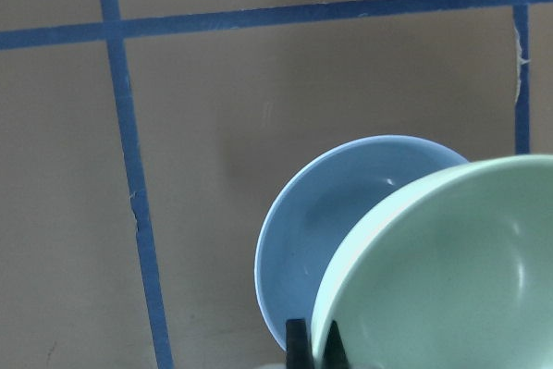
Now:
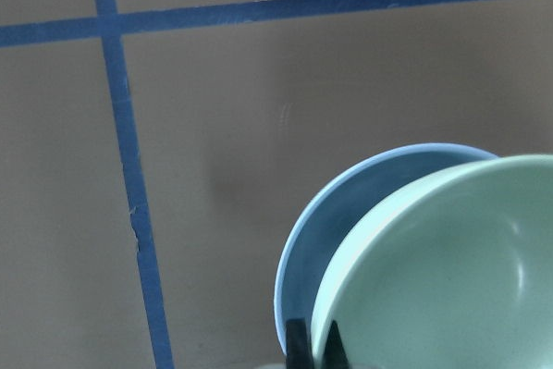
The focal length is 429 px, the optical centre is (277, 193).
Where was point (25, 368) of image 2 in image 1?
[34, 336]
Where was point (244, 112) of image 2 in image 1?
[232, 107]
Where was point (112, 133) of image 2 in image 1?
[115, 125]
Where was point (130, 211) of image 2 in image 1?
[130, 195]
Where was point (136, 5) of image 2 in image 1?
[137, 12]
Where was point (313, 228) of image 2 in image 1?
[291, 209]
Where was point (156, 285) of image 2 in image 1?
[153, 261]
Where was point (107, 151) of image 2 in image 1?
[110, 141]
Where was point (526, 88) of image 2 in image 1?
[481, 88]
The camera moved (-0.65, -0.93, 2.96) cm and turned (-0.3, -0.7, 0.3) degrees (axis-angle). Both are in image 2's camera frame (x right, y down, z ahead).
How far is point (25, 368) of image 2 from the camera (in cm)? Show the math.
Match in image 1: (34, 336)
Lens distortion: small
Without the rotation = (34, 336) rotated by (0.3, 0.7, -0.3) degrees = (42, 334)
Shift in y = 334 - 368 = -34 px
Pixels from centre = 334 - 193 = 141 px
Depth = (focal length * move down - pixels from centre * move ahead) / shift = (429 * (-0.93) - 141 * 2.96) / (-34) = (-398.97 - 417.36) / (-34) = -816.33 / (-34) = 24.0 cm
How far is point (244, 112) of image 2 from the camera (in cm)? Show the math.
Match in image 1: (232, 107)
Lens distortion: small
Without the rotation = (232, 107) rotated by (0.3, 0.7, -0.3) degrees = (237, 105)
Shift in x = 237 - 244 = -7 px, too small to triangulate
Depth ~ 22.4 cm
